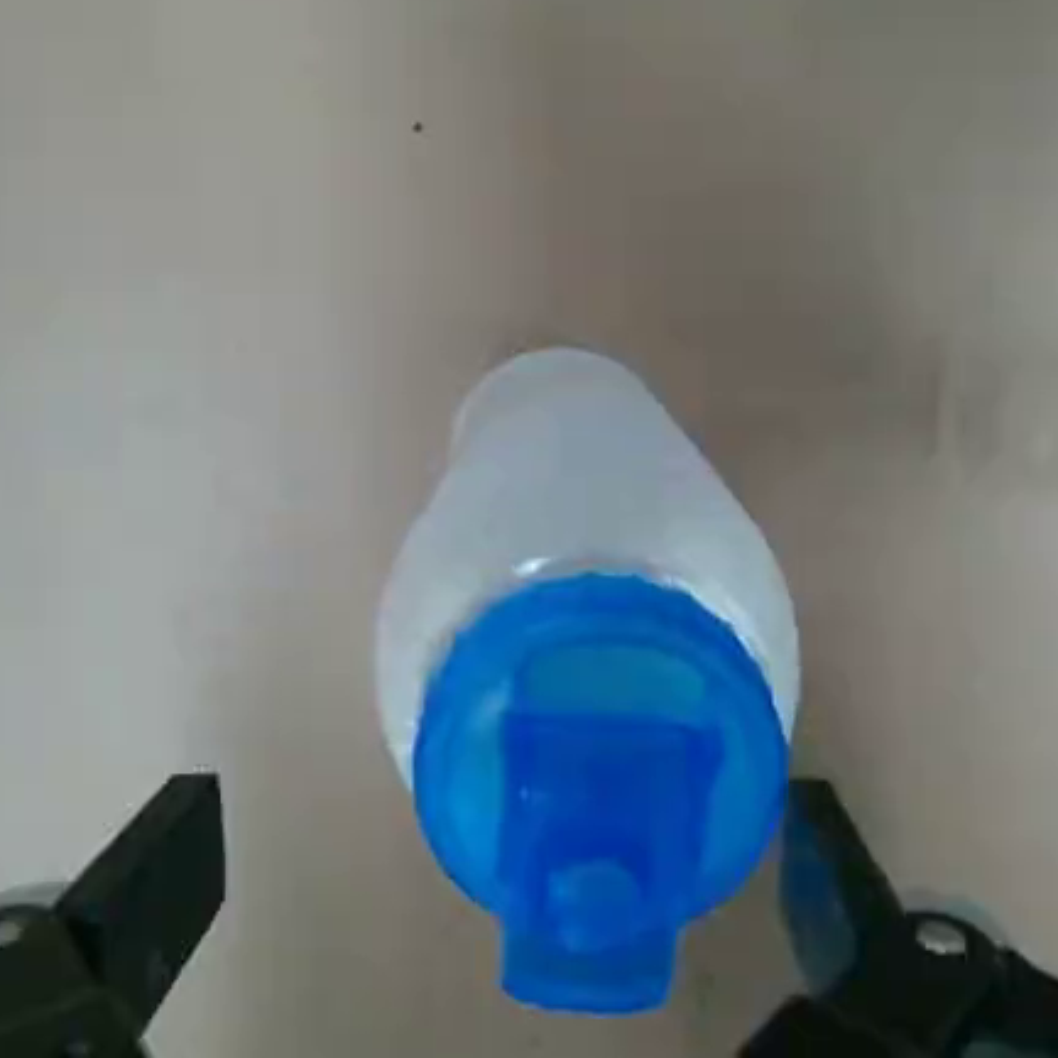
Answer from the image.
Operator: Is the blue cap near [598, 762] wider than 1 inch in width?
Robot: yes
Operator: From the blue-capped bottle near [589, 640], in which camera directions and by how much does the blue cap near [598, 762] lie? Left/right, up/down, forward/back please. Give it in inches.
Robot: 0.0 right / 0.6 down / 0.2 back
